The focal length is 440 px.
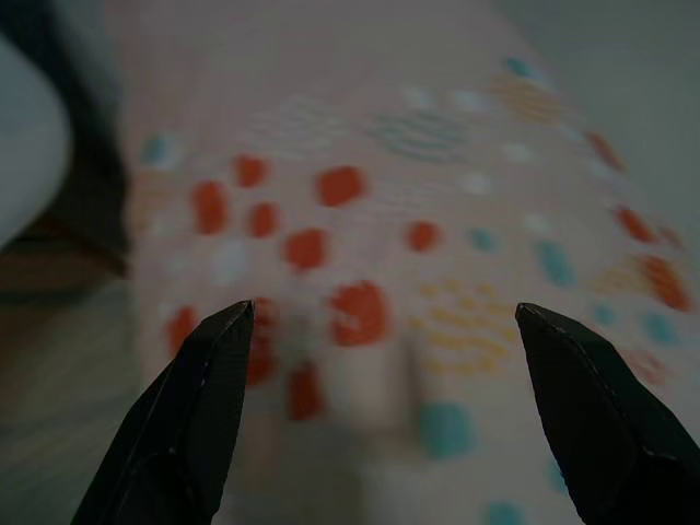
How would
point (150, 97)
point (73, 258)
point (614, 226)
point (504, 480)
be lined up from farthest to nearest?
point (73, 258) → point (150, 97) → point (614, 226) → point (504, 480)

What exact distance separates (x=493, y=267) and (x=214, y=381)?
0.620 feet

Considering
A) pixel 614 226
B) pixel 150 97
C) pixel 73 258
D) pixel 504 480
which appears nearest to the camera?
pixel 504 480

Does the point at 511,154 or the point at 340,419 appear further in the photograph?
the point at 511,154

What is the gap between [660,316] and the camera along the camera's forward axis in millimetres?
242

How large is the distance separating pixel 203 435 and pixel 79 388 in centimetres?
92.8

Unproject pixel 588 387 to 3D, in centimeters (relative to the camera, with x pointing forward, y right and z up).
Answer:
(8.0, 4.4, -2.3)

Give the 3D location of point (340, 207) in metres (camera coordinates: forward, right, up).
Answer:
(0.256, -0.004, 0.029)

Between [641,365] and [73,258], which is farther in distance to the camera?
[73,258]

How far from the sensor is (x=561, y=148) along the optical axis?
0.968 ft

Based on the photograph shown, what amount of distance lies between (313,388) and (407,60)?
0.809 ft

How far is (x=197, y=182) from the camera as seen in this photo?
29.4 cm

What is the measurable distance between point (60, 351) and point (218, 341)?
943 mm

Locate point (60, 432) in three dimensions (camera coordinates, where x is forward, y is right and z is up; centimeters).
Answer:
(82.4, -52.7, -32.2)

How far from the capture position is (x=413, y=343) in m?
0.222

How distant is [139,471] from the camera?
64mm

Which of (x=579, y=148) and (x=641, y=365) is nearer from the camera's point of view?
(x=641, y=365)

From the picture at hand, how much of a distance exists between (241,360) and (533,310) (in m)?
0.070

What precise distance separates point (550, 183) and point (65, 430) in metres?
0.923

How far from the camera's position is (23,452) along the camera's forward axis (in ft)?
2.675

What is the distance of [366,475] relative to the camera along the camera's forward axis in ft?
0.666

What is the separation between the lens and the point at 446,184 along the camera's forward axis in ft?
0.863

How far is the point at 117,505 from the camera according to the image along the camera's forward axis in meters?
0.061
